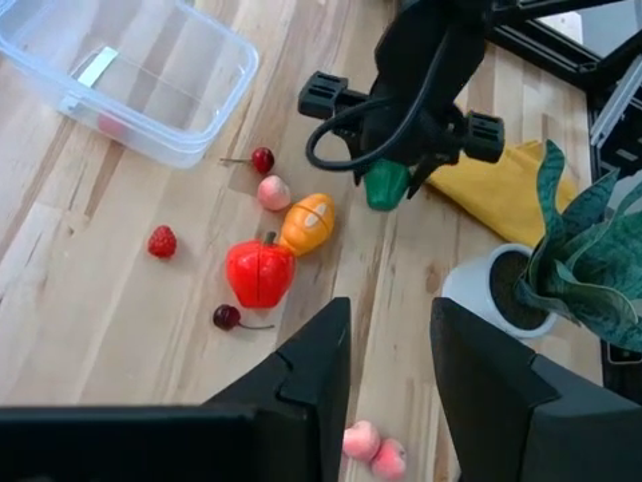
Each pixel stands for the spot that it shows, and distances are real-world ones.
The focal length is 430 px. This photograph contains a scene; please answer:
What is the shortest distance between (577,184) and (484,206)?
204 mm

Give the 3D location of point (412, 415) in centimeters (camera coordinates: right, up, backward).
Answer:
(8.8, -16.8, -40.8)

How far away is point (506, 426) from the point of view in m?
0.063

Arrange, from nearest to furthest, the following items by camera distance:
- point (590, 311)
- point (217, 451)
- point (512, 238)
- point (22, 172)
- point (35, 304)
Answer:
point (217, 451)
point (590, 311)
point (35, 304)
point (22, 172)
point (512, 238)

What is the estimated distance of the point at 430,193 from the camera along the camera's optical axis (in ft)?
1.650

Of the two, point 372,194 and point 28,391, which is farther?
point 372,194

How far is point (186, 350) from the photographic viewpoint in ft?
1.204

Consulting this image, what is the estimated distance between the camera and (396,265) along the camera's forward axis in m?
0.458

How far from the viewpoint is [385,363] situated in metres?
0.418

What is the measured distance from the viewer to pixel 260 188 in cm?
42.0

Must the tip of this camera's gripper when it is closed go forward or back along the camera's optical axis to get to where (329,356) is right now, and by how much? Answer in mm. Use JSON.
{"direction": "back", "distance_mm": 35}

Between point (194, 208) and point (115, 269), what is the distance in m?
0.085

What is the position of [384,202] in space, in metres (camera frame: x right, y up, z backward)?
(0.062, 0.037, -0.418)

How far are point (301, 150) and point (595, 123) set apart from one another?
1.600 feet

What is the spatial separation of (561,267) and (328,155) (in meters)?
0.263

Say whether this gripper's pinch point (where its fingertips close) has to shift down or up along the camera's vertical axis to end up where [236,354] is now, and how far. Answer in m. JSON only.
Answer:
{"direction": "down", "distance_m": 0.077}

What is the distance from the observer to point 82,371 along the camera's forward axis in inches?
13.36

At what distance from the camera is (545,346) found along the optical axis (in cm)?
48.5

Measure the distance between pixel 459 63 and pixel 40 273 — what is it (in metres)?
0.355

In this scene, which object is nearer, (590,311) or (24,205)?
(590,311)

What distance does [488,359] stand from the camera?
7.0 centimetres

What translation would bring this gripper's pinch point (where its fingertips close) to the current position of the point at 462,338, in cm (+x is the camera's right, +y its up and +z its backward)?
(0.7, 0.2, 2.8)

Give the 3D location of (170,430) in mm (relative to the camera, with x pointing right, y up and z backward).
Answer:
(-12, -15, -36)

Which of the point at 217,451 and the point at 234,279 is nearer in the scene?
the point at 217,451

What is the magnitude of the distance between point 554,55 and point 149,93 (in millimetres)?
597

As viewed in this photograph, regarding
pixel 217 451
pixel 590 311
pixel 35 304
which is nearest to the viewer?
pixel 217 451

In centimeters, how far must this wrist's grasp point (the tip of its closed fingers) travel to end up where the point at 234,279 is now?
27.5
